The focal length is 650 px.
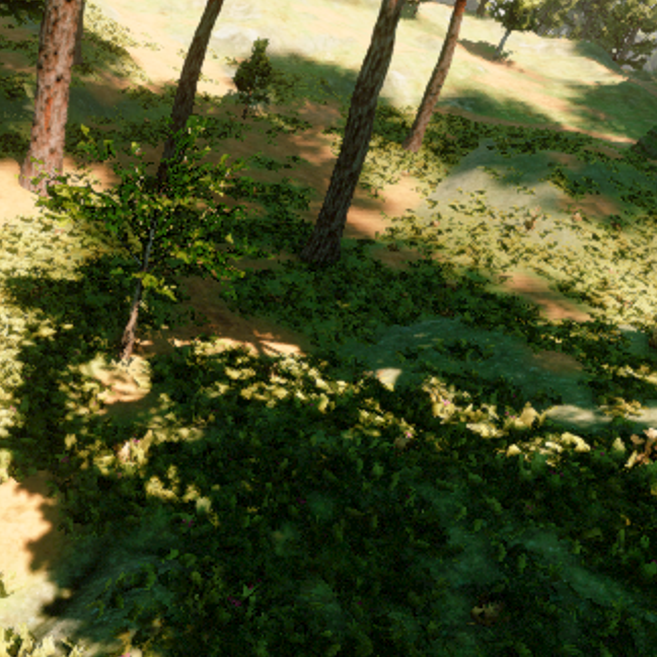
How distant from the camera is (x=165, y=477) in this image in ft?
34.9

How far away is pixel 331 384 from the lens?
1407 centimetres

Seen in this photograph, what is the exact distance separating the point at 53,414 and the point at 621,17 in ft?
227

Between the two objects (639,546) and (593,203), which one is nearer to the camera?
(639,546)

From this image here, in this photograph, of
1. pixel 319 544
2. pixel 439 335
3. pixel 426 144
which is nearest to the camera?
pixel 319 544

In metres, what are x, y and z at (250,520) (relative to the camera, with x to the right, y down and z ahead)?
(-1.26, 2.96, 10.11)

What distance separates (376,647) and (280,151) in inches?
926

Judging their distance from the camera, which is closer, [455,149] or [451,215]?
[451,215]

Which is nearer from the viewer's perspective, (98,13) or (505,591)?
(505,591)

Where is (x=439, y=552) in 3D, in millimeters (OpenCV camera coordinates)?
(1422, 3038, 9368)

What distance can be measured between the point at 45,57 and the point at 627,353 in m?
16.4

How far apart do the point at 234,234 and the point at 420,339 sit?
7.59 m

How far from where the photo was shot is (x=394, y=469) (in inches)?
416

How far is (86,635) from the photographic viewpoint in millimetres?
7303

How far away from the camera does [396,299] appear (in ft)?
60.4

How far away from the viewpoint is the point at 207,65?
3449 cm

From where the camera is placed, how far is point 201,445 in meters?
11.6

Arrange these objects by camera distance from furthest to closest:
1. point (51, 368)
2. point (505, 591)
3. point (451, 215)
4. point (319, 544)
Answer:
point (451, 215)
point (51, 368)
point (319, 544)
point (505, 591)

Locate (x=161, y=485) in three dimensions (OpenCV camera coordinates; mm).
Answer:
(-2815, 2603, 10570)

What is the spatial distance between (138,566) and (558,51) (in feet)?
187

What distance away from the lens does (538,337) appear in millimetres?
15706

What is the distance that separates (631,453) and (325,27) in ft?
126

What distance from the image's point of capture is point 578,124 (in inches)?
1605
